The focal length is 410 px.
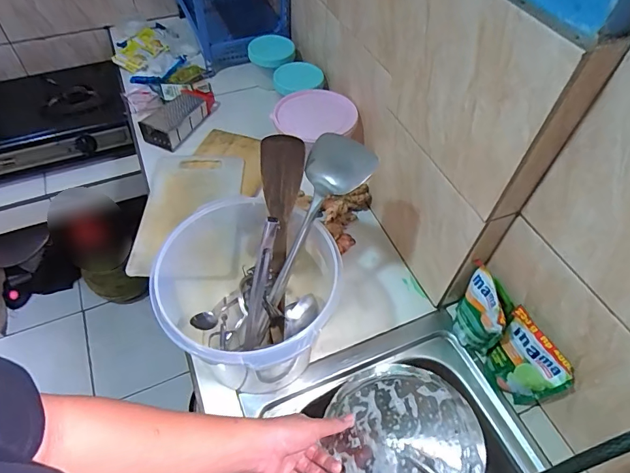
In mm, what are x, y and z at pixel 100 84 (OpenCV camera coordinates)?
(-701, -497, 1327)

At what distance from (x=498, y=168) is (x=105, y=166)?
1.131m

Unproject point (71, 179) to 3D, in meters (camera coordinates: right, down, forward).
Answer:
(-0.730, -0.169, 1.217)

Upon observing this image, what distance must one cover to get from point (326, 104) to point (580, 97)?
2.043 feet

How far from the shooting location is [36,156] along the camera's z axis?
1179mm

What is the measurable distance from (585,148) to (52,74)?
1504 millimetres

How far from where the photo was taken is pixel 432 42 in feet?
1.886

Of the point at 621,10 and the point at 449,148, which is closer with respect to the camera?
the point at 621,10

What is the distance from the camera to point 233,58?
1.220m

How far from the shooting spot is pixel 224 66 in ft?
4.062

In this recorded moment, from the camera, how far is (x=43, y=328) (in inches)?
63.08

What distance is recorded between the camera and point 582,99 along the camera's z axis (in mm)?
438

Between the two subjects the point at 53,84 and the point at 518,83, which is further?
the point at 53,84

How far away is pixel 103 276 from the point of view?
1.511m

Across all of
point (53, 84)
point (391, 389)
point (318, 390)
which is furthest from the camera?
point (53, 84)

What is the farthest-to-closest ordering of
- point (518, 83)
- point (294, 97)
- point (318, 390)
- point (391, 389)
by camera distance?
point (294, 97) → point (318, 390) → point (391, 389) → point (518, 83)

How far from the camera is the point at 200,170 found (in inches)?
37.95

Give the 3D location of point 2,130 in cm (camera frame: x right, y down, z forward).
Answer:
(-88.8, -30.0, 114.8)

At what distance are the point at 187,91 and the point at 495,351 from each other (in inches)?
38.25

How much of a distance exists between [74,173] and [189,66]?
469 millimetres

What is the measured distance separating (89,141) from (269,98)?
556mm

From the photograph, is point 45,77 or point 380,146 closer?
point 380,146

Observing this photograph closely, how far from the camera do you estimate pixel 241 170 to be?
97.0 cm
